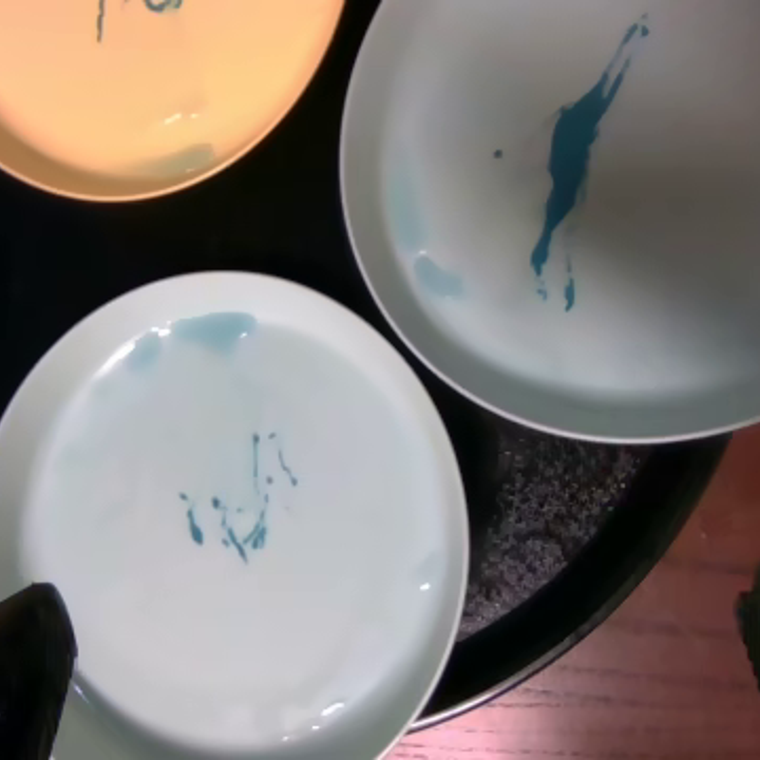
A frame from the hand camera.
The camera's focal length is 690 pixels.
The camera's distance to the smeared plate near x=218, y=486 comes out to 10 in.
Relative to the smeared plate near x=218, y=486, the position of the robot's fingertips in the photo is lower.
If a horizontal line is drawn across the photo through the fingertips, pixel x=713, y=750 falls below it.
